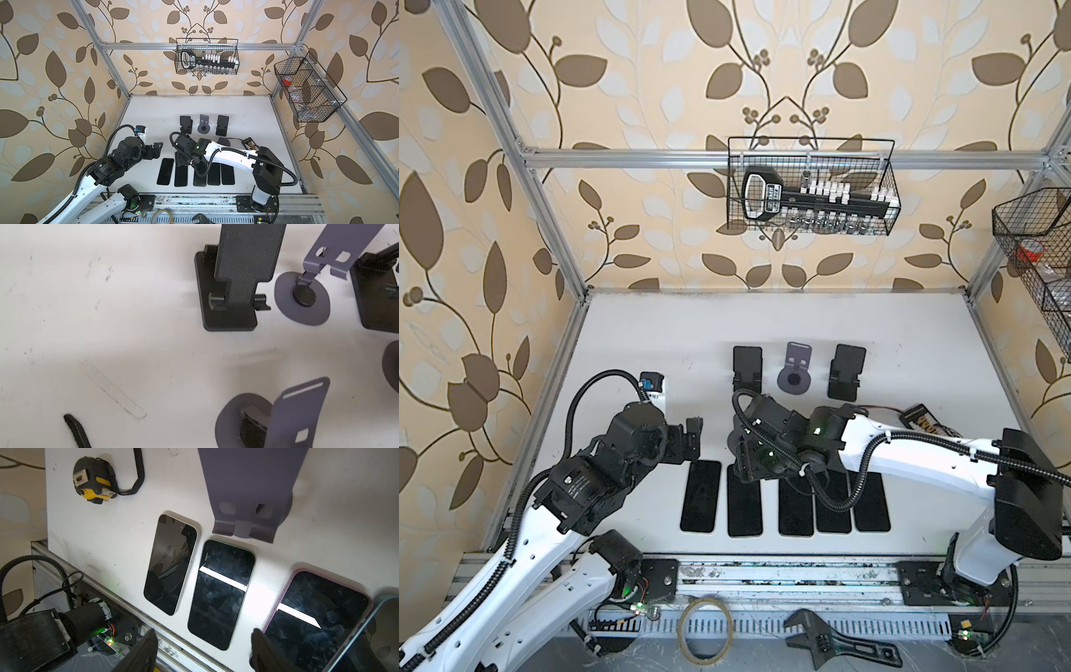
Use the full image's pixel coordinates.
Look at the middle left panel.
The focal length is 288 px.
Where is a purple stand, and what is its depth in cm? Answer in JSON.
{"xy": [300, 404], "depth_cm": 23.7}
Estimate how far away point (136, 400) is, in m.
0.312
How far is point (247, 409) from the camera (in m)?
0.315
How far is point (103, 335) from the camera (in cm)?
33.5
